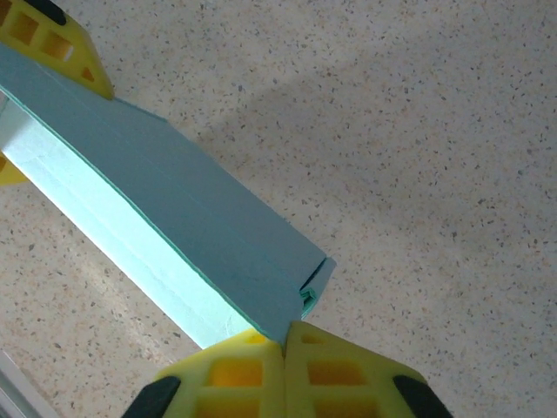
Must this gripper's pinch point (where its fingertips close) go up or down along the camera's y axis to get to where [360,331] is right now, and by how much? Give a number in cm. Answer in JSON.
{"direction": "down", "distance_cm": 4.9}

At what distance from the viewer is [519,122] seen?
0.251m

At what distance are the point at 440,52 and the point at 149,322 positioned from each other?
0.293 m

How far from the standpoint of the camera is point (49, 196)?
137 mm

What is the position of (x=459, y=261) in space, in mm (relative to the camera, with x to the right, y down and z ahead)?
(129, 35, 243)

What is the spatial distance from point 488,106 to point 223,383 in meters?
0.271

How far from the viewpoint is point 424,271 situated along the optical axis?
0.243 metres

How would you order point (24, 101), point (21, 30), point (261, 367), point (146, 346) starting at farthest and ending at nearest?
point (146, 346)
point (21, 30)
point (24, 101)
point (261, 367)

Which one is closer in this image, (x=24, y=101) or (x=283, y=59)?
(x=24, y=101)

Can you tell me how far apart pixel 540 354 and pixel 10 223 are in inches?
15.44

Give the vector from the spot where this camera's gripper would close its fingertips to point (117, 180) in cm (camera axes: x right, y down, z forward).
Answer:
(-4.6, -4.3, 0.1)

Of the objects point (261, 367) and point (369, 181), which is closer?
point (261, 367)

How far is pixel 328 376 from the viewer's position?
0.239 ft

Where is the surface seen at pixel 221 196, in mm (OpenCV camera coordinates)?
(-23, -6, 133)

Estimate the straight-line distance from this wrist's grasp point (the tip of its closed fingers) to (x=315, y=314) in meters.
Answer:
0.155

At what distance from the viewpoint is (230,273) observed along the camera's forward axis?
91 millimetres

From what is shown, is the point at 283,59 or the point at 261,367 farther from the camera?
the point at 283,59

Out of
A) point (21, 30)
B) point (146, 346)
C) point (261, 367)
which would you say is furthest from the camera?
point (146, 346)

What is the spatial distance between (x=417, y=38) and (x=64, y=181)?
0.838ft

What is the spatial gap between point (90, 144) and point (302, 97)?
7.13 inches

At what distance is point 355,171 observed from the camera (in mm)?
249

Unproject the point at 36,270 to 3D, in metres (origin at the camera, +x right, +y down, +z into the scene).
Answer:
(-0.176, 0.042, 0.244)

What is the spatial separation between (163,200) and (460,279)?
0.222 m

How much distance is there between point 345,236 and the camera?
245 millimetres

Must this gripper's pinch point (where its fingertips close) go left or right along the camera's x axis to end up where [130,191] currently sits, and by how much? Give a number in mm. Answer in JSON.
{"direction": "left", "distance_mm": 43}

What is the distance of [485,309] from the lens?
0.788 ft

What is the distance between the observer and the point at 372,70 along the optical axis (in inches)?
10.03
